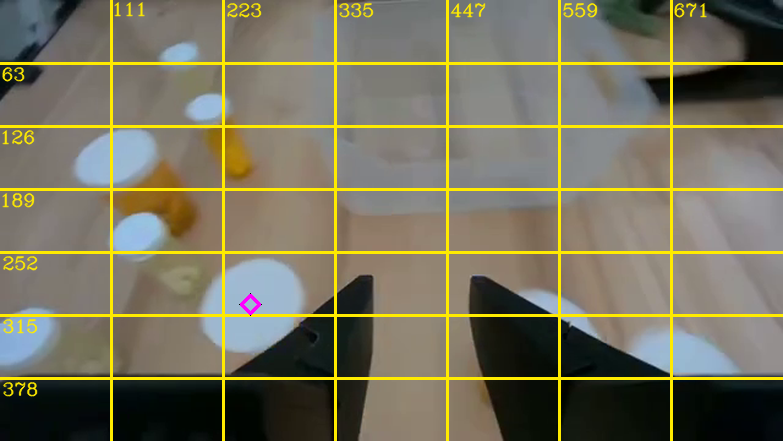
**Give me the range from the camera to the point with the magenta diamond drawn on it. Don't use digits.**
Eighteen centimetres

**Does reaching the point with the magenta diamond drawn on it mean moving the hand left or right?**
Left

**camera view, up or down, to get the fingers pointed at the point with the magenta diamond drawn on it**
Down

